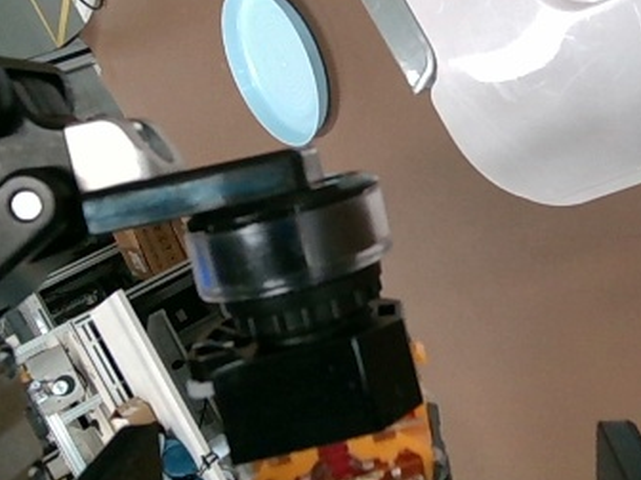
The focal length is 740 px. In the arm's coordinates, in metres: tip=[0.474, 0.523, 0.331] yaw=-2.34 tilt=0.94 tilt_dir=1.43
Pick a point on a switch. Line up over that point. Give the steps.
Switch: at (313, 364)
Spot straight below the gripper: (379, 437)
Offset right in the image ≈ -0.010 m
Offset up in the image ≈ 0.022 m
Image right, in the arm's axes = (cos(yaw), sin(yaw)) = (cos(-2.34), sin(-2.34)) = (-0.696, -0.718)
Image up, in the arm's axes = (-sin(yaw), cos(yaw)) = (0.718, -0.696)
Move = offset right × image right + offset up × image up = -0.010 × (-0.696, -0.718) + 0.022 × (0.718, -0.696) = (0.023, -0.008) m
New position = tip + move = (0.474, 0.523) + (0.023, -0.008) = (0.497, 0.515) m
Length of the move = √(0.023² + (-0.008)²) = 0.024 m
Lined up before the move (within 0.02 m)? 0.024 ≥ 0.02, so no
